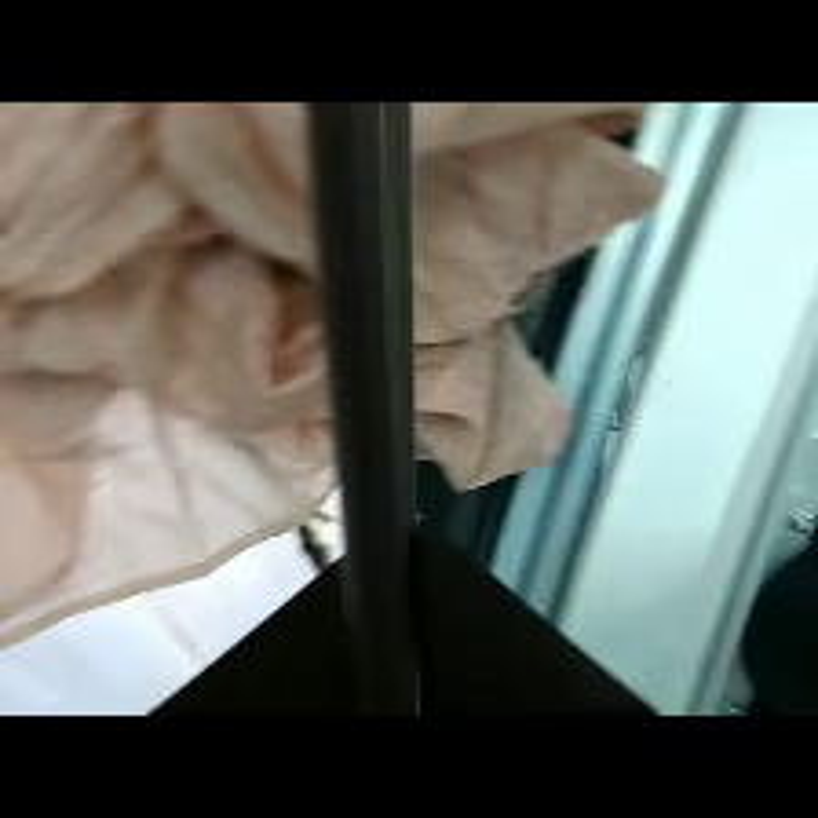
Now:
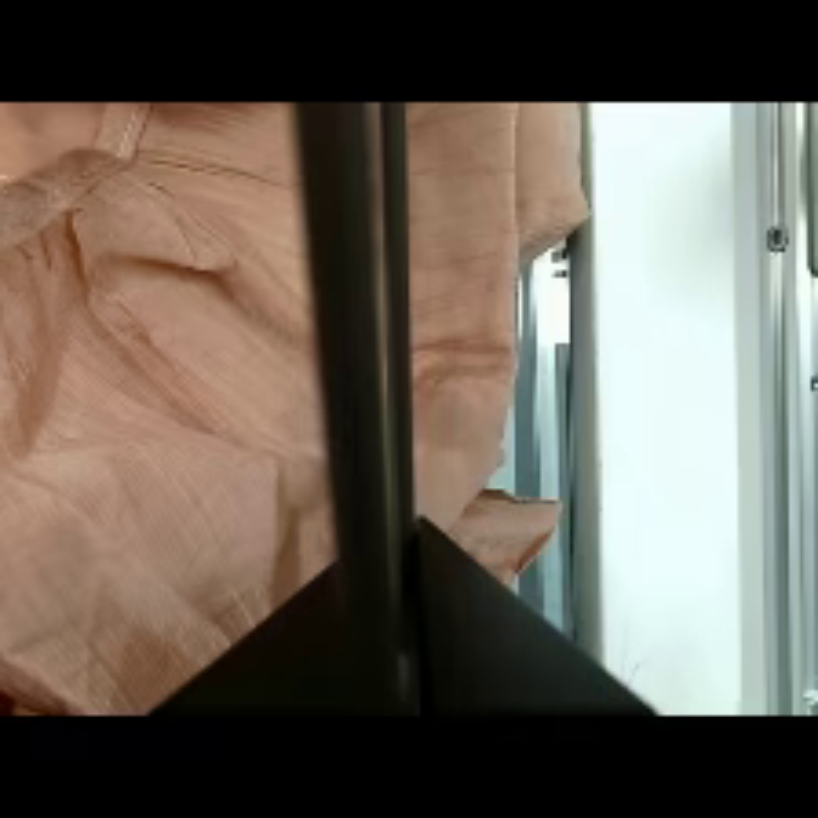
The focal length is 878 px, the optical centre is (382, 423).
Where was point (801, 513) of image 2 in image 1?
out of view
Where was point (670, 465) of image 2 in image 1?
[762, 231]
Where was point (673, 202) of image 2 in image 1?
out of view
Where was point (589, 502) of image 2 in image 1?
[685, 236]
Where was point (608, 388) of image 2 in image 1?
[731, 151]
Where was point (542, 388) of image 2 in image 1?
[677, 132]
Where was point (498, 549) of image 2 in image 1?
[593, 188]
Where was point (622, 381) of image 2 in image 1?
[746, 149]
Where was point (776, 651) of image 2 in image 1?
[799, 414]
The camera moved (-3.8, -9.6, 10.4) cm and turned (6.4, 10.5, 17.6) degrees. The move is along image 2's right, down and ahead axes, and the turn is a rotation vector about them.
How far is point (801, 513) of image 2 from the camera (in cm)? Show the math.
Match in image 1: out of view, so can't triangulate
Depth by eye ≈ 35.1 cm
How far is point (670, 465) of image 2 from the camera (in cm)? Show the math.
Match in image 1: (762, 231)
Lens distortion: small
Corrected for the turn = (762, 231) rotated by (-6.4, -10.5, -17.6) degrees = (525, 264)
Disparity in y = 264 - 465 = -201 px
Pixels from centre = 264 - 423 = -159 px
Depth = (focal length * move down - pixels from centre * move ahead) / disparity = (878 * (-9.6) - (-159) * 10.4) / (-201) = (-8428.8 - (-1653.6)) / (-201) = -6775.2 / (-201) = 33.7 cm
